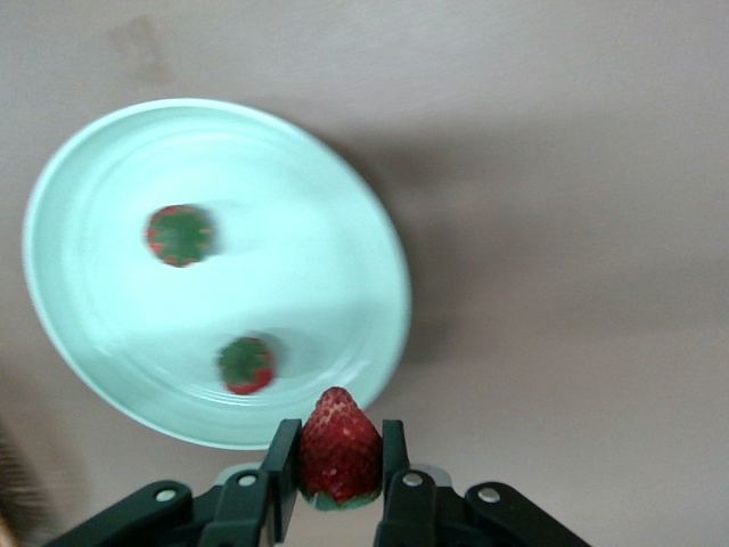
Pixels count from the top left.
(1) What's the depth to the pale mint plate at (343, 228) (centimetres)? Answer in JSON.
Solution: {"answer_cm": 22.8}
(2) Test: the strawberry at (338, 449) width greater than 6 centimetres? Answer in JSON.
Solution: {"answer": false}
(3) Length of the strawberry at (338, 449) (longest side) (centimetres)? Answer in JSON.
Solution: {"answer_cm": 3.8}
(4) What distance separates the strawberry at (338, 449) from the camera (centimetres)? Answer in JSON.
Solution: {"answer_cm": 13.6}
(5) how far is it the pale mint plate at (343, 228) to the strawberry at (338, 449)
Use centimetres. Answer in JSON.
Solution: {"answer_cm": 12.1}
